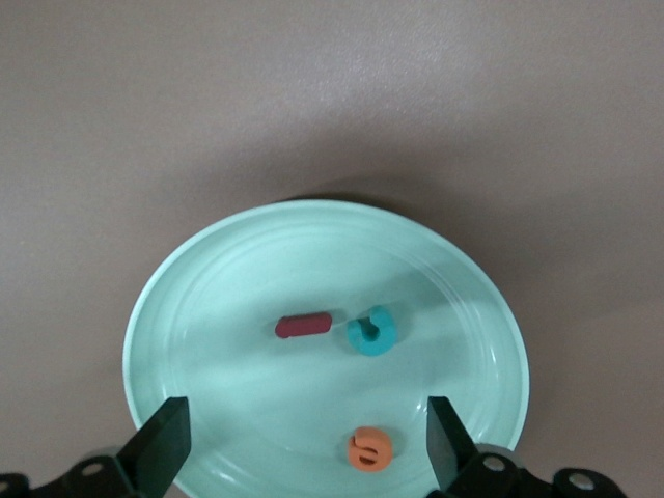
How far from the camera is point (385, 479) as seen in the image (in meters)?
0.228

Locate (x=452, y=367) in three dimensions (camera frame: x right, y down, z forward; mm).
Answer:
(61, 59, 207)

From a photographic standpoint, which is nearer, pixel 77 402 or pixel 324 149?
pixel 324 149

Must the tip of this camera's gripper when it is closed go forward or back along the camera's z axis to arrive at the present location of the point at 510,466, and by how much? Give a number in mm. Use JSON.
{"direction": "back", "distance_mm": 62}

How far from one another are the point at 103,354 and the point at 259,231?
12.2 cm

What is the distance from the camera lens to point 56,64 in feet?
0.589

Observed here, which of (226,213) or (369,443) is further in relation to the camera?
(369,443)

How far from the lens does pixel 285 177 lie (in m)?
0.188

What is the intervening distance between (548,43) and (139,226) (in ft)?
0.667

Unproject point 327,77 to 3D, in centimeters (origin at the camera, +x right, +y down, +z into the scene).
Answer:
(-0.3, -7.7, 17.4)

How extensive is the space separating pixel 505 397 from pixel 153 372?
0.578 feet

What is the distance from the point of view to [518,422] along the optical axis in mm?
192

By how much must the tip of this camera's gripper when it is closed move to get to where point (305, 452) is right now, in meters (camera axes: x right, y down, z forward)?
(-0.007, 0.053, 0.066)

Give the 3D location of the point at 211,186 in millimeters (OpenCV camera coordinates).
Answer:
(-59, -32, 192)

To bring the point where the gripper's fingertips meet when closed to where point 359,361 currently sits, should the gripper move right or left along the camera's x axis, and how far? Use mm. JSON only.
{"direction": "right", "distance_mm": 23}

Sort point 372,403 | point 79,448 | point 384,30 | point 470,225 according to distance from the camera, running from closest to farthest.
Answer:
point 384,30 → point 470,225 → point 372,403 → point 79,448

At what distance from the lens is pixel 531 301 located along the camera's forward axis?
0.653 ft

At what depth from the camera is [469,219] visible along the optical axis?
7.43 inches

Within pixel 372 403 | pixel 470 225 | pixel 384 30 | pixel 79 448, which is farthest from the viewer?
pixel 79 448

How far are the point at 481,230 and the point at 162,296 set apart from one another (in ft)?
0.508

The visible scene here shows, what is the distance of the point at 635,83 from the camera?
0.551ft

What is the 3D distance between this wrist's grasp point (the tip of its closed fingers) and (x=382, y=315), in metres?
0.057

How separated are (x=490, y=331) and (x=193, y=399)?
0.517 feet

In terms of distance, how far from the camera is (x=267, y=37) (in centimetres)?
17.1

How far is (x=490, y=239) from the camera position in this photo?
19.1 centimetres

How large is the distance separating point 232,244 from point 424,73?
4.49 inches
